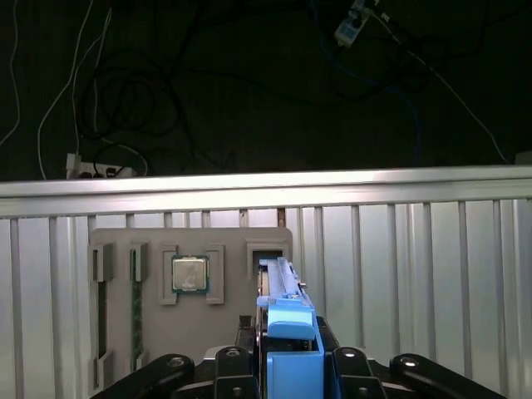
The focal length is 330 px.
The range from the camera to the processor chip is 33 centimetres.
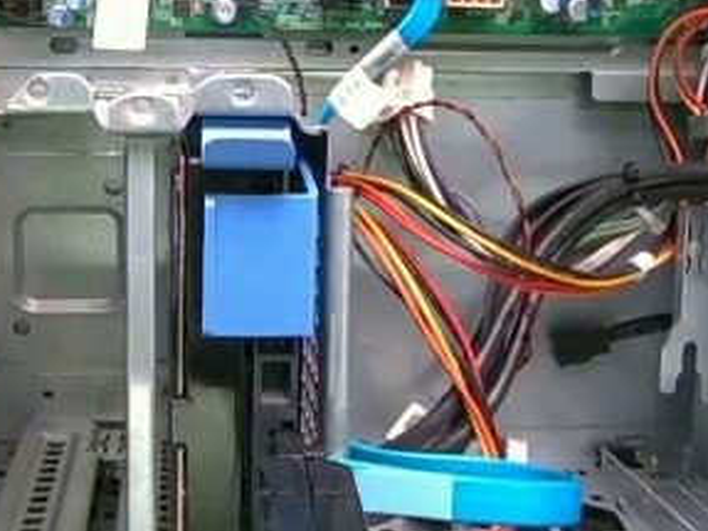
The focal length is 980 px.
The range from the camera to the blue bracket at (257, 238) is 18 centimetres.
